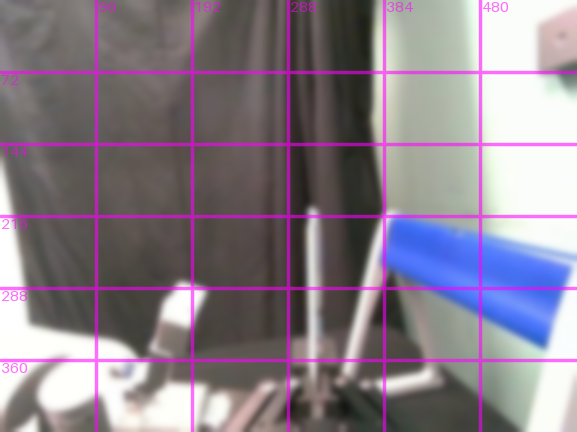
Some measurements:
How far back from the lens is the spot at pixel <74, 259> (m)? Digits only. 1.32
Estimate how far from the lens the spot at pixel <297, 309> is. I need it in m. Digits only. 1.07
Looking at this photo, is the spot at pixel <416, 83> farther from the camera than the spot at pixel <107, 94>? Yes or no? no
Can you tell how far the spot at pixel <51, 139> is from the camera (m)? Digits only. 1.28
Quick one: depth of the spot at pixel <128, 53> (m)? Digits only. 1.19
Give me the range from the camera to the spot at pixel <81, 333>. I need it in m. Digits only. 1.35
